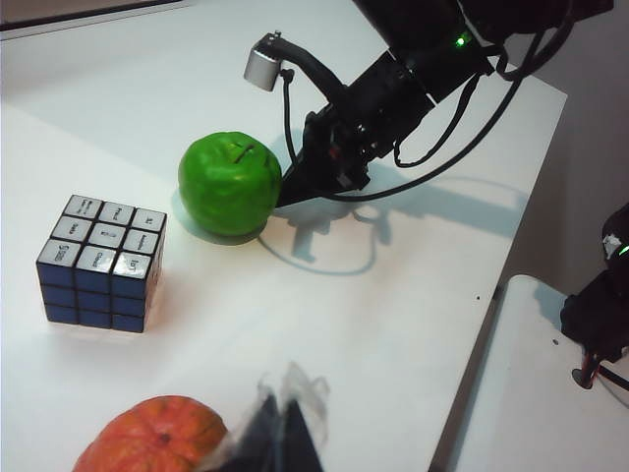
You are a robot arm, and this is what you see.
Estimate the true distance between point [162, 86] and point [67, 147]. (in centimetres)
15
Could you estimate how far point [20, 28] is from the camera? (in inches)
19
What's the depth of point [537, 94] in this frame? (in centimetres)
87
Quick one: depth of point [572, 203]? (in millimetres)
1041
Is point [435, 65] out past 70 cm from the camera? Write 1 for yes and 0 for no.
0
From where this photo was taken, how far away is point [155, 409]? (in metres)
0.20
